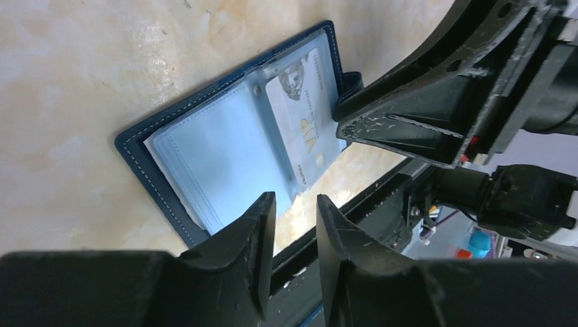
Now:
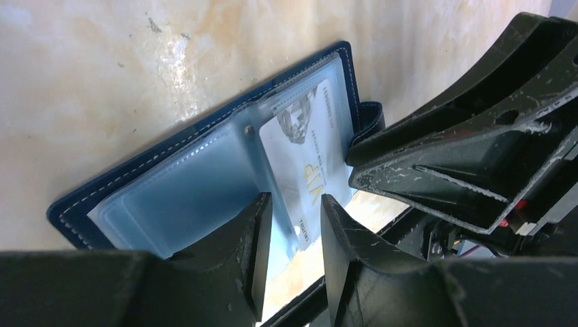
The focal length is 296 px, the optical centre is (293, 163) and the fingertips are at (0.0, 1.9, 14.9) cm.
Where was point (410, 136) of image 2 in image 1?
[383, 91]
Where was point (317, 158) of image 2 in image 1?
[310, 114]
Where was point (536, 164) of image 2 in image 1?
[481, 103]
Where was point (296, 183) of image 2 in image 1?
[295, 133]
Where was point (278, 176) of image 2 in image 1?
[281, 127]
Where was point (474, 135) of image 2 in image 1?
[429, 83]
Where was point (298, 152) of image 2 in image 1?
[296, 107]
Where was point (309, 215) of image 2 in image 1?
[305, 161]
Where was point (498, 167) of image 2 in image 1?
[455, 110]
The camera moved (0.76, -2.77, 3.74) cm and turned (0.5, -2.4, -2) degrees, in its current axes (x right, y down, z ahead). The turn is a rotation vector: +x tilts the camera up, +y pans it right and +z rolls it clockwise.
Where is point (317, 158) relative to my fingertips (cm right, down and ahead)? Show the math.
In image 1: (310, 114)
Lens distortion: small
Without the rotation = (310, 114) rotated by (-0.5, 2.4, 2) degrees = (324, 117)
Parallax in y = 117 - 158 = -41 px
Pixels from centre = 117 - 163 = -46 px
Depth = (focal length * move down - pixels from centre * move ahead) / parallax = (296 * (-2.77) - (-46) * 3.74) / (-41) = (-819.92 - (-172.04)) / (-41) = -647.88 / (-41) = 15.8 cm
Right of the camera = (x - centre x) * depth / focal length = (317 - 293) * 15.8 / 296 = 1.3 cm
Down from the camera = (y - centre y) * depth / focal length = (158 - 163) * 15.8 / 296 = -0.3 cm
Offset = (right, down, depth) - fingertips = (1.3, -0.3, 15.8) - (0.0, 1.9, 14.9) = (1.3, -2.2, 0.9) cm
Between the fingers? no
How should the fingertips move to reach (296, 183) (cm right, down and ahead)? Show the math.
In image 1: (295, 133)
Lens distortion: small
Without the rotation = (295, 133) rotated by (-0.5, 2.4, 2) degrees = (308, 136)
Parallax in y = 136 - 183 = -47 px
Pixels from centre = 136 - 163 = -27 px
Depth = (focal length * move down - pixels from centre * move ahead) / parallax = (296 * (-2.77) - (-27) * 3.74) / (-47) = (-819.92 - (-100.98)) / (-47) = -718.94 / (-47) = 15.3 cm
Right of the camera = (x - centre x) * depth / focal length = (296 - 293) * 15.3 / 296 = 0.2 cm
Down from the camera = (y - centre y) * depth / focal length = (183 - 163) * 15.3 / 296 = 1.0 cm
Offset = (right, down, depth) - fingertips = (0.2, 1.0, 15.3) - (0.0, 1.9, 14.9) = (0.2, -0.9, 0.4) cm
Between the fingers? maybe
